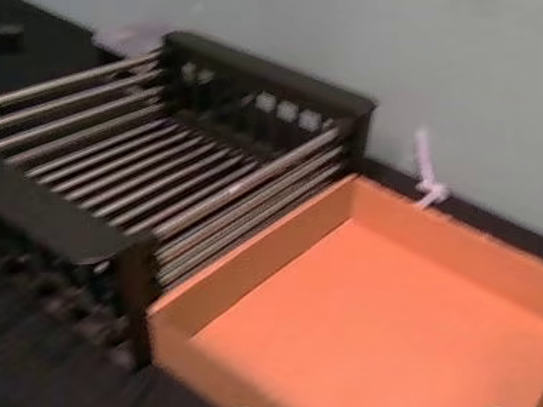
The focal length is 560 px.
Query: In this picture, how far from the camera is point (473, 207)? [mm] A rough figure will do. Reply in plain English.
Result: Looking through the camera, point (473, 207) is about 476 millimeters away.
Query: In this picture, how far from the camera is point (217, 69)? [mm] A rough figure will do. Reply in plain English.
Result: Looking through the camera, point (217, 69) is about 498 millimeters away.
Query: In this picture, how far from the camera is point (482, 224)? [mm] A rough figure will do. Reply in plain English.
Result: Looking through the camera, point (482, 224) is about 455 millimeters away.
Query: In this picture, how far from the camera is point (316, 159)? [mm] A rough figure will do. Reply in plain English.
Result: Looking through the camera, point (316, 159) is about 399 millimeters away.
